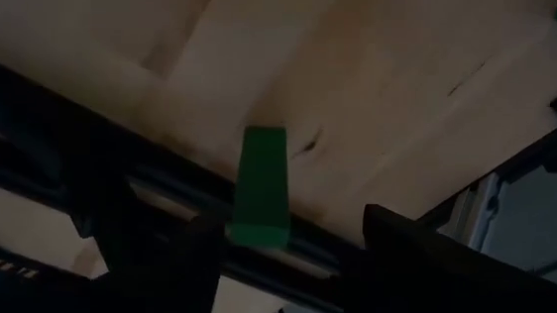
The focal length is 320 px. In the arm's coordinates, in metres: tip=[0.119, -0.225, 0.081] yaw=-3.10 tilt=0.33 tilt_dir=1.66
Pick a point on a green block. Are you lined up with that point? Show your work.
Green block: at (259, 227)
Spot straight below the gripper: (282, 99)
Error right in the picture ≈ -0.014 m
Error up in the picture ≈ -0.018 m
Picture right, in the arm's axes = (cos(yaw), sin(yaw)) = (cos(-3.10), sin(-3.10)) = (-0.999, -0.042)
Picture up, in the arm's axes = (-sin(yaw), cos(yaw)) = (0.042, -0.999)
Move = error right × picture right + error up × picture up = -0.014 × (-0.999, -0.042) + (-0.018) × (0.042, -0.999) = (0.013, 0.019) m
New position = tip + move = (0.119, -0.225) + (0.013, 0.019) = (0.132, -0.206) m
Distance to move = √(0.013² + 0.019²) = 0.023 m
Lined up (within 0.02 m)? 0.023 ≥ 0.02, so no
